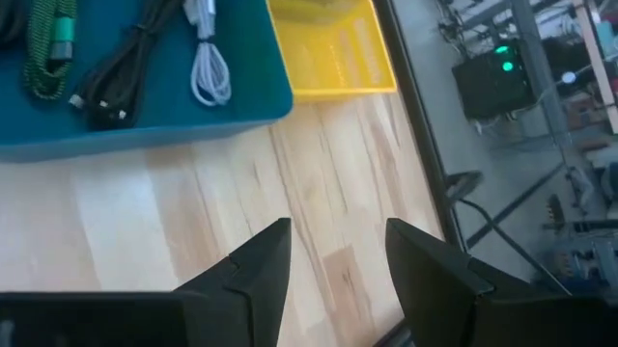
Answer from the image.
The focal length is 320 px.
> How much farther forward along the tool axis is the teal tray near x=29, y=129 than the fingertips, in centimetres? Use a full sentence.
Measured along the approach axis, the fingertips are short of the teal tray near x=29, y=129 by 9.1cm.
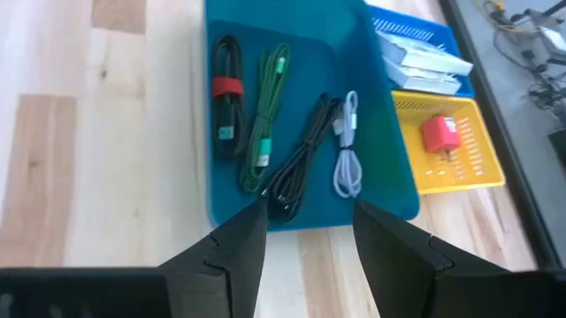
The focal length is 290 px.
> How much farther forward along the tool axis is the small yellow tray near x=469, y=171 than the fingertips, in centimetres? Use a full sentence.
Measured along the approach axis, the fingertips are short of the small yellow tray near x=469, y=171 by 25.0cm.
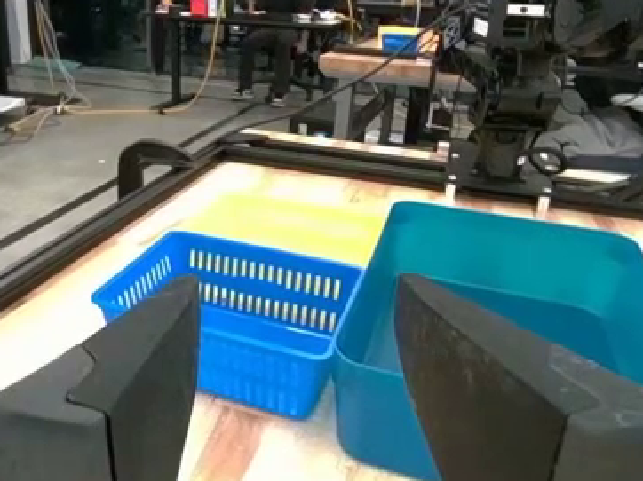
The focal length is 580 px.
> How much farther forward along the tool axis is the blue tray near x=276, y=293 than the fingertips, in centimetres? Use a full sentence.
Measured along the approach axis, the fingertips are short of the blue tray near x=276, y=293 by 28.7cm.
